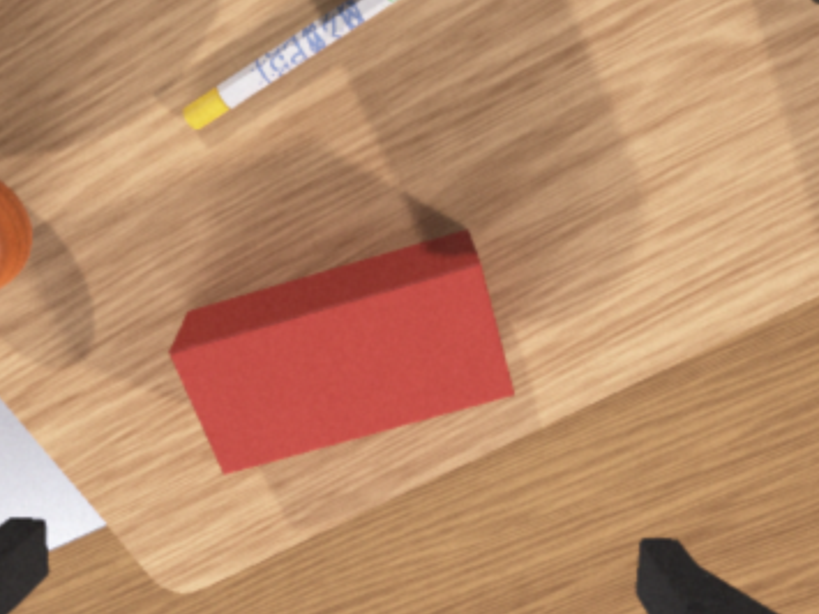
**Question:** What forward advance puts the fingertips level with the box at (342, 354)?
1) 154 mm
2) 219 mm
**Answer:** 1)

**Question:** In the gripper's own coordinates, how far up or down is the box at (342, 354) from its approach axis? I need it in mm.
**Answer:** Up by 8 mm.

